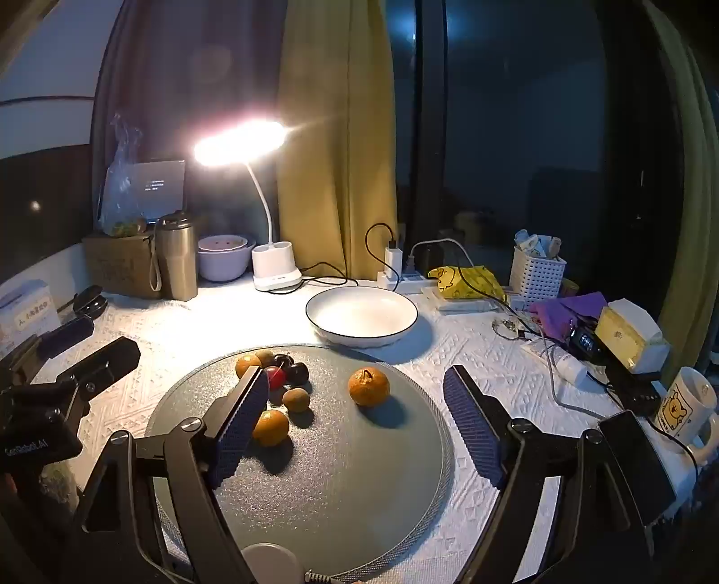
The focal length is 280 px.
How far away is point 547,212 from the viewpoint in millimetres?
634

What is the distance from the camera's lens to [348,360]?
358 mm

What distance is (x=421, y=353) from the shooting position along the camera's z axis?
0.381 m

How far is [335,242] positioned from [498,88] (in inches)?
23.05

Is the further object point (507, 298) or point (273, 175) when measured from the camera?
point (273, 175)

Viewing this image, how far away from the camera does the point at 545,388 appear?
29.0 cm

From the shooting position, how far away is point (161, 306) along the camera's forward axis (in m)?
0.445

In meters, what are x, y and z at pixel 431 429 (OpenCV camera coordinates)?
(0.078, 0.138, 0.251)

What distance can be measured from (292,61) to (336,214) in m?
0.349

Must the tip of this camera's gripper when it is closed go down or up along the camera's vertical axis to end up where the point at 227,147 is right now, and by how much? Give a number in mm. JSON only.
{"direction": "up", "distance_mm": 281}

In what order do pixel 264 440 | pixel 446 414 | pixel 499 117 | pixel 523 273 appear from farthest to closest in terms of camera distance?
1. pixel 499 117
2. pixel 523 273
3. pixel 446 414
4. pixel 264 440

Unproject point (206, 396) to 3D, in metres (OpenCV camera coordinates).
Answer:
(-0.171, 0.118, 0.271)

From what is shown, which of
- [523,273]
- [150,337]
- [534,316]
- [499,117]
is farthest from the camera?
[499,117]

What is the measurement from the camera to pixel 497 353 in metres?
0.372

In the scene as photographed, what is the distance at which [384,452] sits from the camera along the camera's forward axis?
0.226 m

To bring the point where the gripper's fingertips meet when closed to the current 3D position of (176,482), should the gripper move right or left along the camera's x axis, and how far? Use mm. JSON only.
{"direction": "left", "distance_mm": 45}

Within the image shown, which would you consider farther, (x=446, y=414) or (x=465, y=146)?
(x=465, y=146)

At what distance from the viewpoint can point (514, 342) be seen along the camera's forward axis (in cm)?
39.7

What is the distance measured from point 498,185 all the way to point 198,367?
741 mm

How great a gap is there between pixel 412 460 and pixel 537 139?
31.24 inches

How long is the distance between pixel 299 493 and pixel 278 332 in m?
0.266

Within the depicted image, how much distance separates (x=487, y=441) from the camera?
2.78 inches

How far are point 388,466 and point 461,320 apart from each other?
0.320 m

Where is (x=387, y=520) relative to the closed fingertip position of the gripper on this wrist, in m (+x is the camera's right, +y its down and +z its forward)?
(0.024, 0.140, 0.032)

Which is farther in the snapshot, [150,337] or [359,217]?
[359,217]

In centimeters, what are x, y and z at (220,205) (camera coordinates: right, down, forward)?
(-33.9, -22.4, 61.7)

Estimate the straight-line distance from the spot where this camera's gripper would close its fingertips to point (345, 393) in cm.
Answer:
18.8
